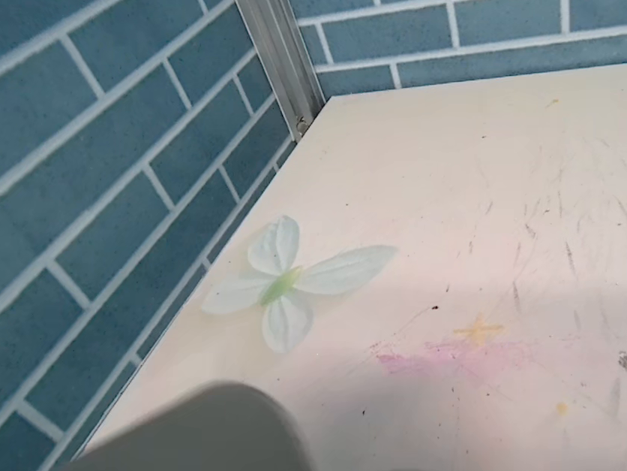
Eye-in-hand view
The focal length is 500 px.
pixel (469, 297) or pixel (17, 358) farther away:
Pixel (17, 358)
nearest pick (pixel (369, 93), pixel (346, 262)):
Pixel (346, 262)
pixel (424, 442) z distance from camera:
0.197 m
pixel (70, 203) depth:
0.348 m
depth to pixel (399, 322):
0.253 m
